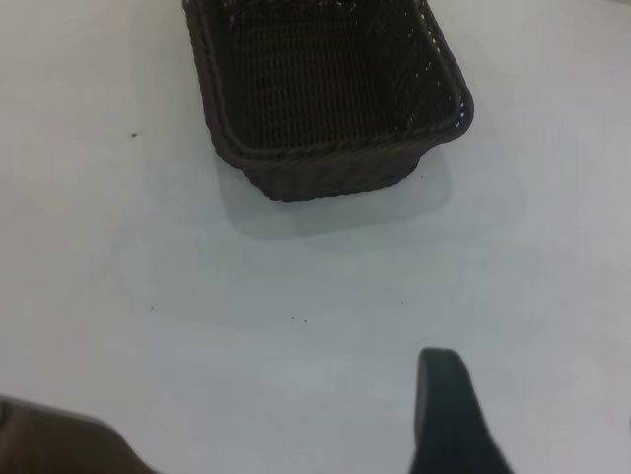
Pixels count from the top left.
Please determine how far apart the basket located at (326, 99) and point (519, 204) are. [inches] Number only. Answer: 7.8
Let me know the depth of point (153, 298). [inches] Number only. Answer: 17.9
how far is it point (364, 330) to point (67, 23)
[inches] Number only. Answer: 16.6
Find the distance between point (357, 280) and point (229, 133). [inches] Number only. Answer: 6.0
